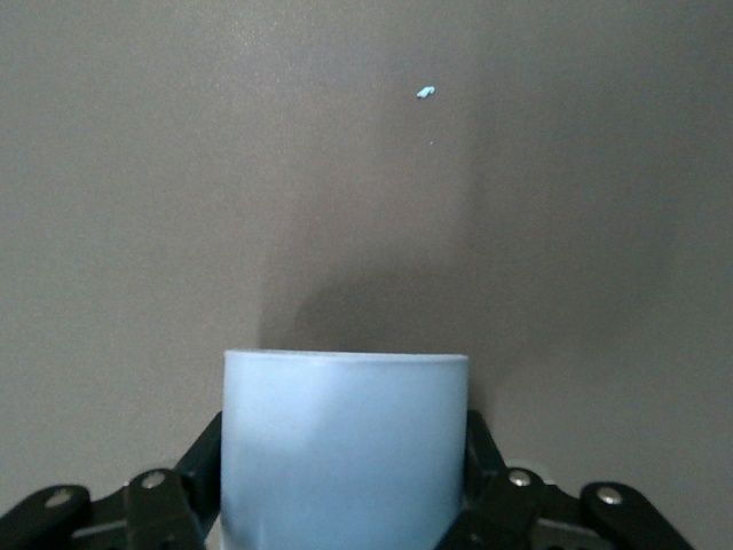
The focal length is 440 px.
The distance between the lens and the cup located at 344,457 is 0.099 m.
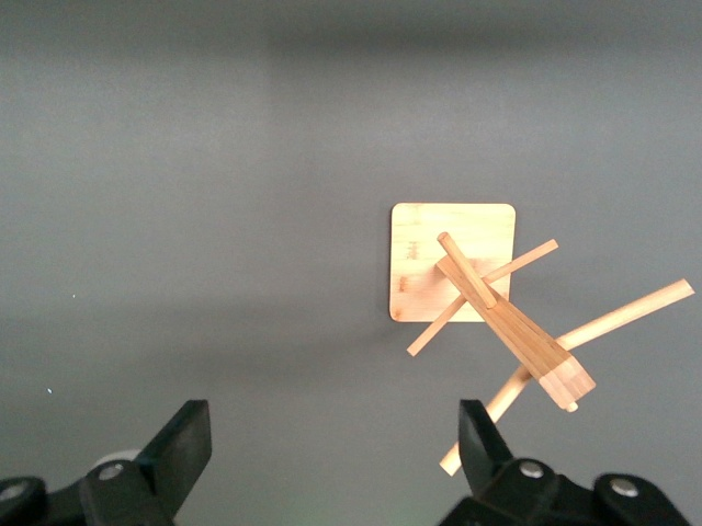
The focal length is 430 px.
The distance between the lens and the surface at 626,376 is 0.604 m.
